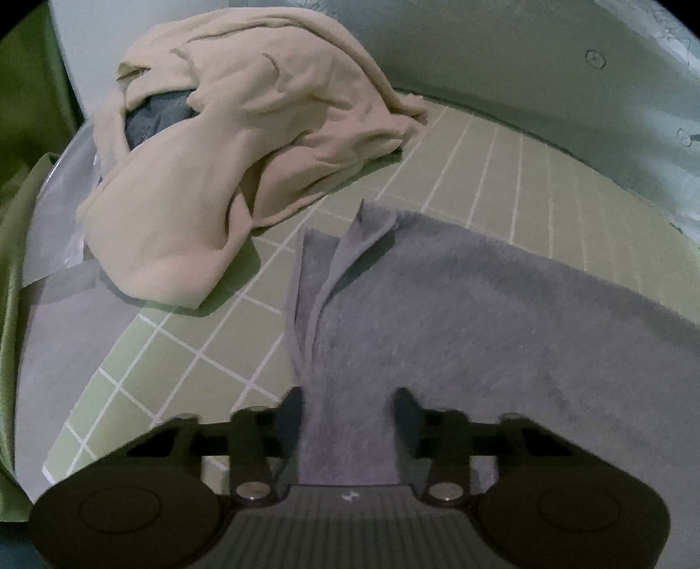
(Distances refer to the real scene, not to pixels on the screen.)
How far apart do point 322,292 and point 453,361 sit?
0.277 feet

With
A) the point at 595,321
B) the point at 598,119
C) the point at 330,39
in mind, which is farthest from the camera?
the point at 598,119

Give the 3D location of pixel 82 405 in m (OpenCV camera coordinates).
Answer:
(-0.168, 0.056, 0.150)

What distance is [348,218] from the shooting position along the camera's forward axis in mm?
235

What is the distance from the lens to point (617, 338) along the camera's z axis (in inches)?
7.41

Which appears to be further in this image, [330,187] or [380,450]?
[330,187]

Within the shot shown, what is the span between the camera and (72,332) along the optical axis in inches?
6.96

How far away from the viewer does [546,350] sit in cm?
18.2

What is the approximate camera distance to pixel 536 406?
0.162m

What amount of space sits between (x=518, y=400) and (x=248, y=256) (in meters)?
0.193

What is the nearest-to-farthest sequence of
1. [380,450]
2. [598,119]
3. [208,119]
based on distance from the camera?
1. [380,450]
2. [208,119]
3. [598,119]

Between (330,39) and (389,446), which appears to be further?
(330,39)

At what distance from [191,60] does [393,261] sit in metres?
0.239

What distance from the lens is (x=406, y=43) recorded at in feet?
1.078

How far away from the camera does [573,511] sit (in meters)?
0.045

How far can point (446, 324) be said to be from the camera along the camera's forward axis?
189 mm

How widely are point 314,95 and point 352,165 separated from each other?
0.068m

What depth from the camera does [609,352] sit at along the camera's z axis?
0.597 feet

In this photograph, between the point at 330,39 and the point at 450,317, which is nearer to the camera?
the point at 450,317

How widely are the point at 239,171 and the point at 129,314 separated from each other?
120 mm

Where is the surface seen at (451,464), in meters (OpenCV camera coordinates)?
(0.024, 0.035, 0.069)

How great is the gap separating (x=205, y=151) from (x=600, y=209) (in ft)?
1.288

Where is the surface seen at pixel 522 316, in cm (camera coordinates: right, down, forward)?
(11.4, 0.0, 19.5)
